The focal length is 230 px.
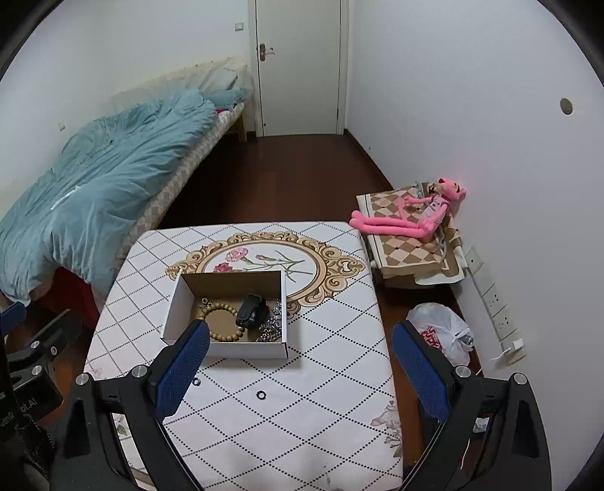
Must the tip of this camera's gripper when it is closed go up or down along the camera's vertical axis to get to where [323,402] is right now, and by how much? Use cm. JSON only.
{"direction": "down", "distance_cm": 17.0}

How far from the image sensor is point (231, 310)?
0.382 meters

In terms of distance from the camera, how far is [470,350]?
1.928 feet

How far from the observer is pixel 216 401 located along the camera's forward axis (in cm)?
28.0

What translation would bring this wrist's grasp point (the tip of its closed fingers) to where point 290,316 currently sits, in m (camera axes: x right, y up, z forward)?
(-0.017, -0.063, 0.254)

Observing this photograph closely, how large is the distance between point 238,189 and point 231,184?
0.095 meters

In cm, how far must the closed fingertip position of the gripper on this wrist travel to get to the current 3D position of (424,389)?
7.7

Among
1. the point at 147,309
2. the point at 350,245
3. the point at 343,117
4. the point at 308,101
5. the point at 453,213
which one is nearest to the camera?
the point at 147,309

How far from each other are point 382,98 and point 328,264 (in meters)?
1.430

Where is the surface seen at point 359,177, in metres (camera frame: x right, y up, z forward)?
(0.439, 0.589, 1.623)

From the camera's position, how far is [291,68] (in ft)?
5.619

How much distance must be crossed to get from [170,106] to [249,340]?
1.838 m

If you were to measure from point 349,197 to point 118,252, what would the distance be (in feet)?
4.262

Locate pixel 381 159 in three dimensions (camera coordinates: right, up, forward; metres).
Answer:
(0.579, 0.691, 1.486)

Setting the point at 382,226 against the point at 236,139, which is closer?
the point at 382,226

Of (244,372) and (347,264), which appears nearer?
(244,372)

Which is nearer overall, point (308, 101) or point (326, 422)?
point (326, 422)

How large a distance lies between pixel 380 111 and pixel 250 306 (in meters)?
1.600

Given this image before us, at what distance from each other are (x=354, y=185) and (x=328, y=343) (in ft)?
4.538

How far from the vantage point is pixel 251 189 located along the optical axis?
151.0 centimetres

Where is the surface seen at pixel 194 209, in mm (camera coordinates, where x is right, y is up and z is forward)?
(-676, 306, 1368)

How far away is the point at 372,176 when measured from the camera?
1640mm

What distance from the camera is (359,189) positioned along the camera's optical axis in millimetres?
1503

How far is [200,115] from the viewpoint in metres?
1.029

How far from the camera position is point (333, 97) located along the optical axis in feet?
6.438

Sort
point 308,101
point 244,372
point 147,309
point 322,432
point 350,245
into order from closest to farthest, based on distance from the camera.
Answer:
point 322,432
point 244,372
point 147,309
point 350,245
point 308,101

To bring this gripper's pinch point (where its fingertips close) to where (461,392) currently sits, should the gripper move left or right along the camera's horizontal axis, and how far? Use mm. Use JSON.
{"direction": "right", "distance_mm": 53}
